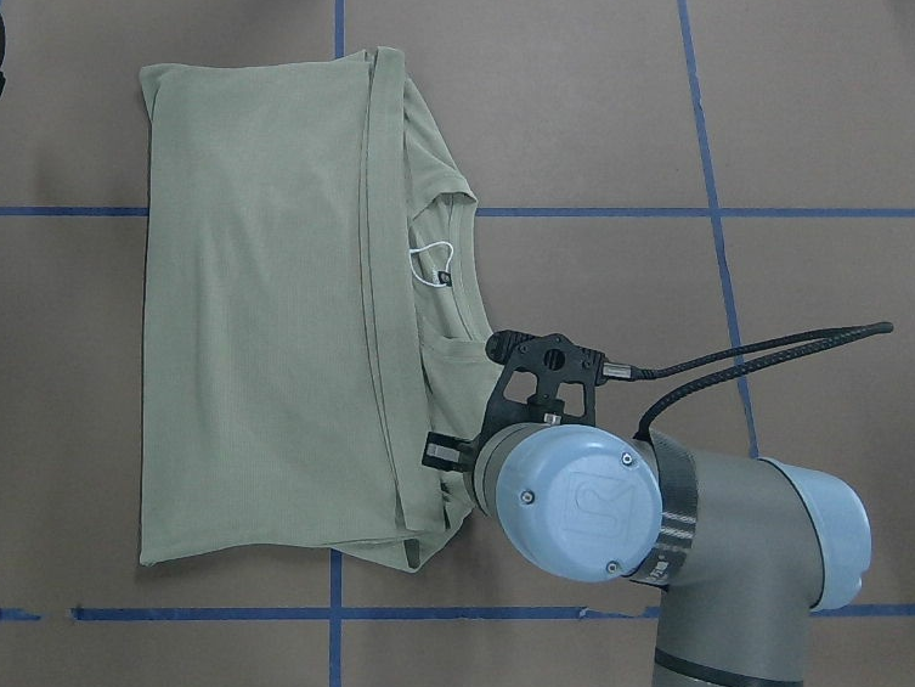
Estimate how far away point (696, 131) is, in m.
0.94
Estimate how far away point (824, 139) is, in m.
0.94
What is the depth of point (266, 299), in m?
0.85
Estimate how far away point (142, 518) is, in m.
0.78
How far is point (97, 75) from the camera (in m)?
0.96
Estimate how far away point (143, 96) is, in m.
0.94
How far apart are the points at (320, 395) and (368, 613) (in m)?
0.20
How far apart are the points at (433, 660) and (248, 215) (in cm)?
46.5
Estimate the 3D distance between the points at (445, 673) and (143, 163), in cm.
59.3
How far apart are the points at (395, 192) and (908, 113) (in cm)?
58.5
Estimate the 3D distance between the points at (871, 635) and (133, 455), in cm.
69.0
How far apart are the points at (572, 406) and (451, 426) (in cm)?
12.2
